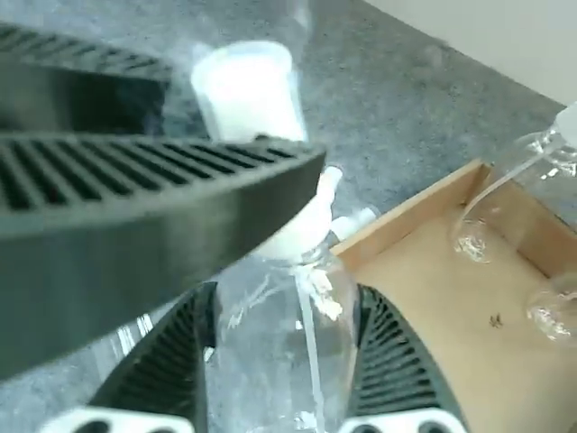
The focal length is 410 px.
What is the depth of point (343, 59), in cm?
40.1
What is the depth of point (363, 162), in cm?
32.1
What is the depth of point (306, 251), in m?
0.094
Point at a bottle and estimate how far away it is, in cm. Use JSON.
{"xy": [287, 327], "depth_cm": 9.8}
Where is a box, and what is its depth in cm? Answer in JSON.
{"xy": [511, 379], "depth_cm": 23.1}
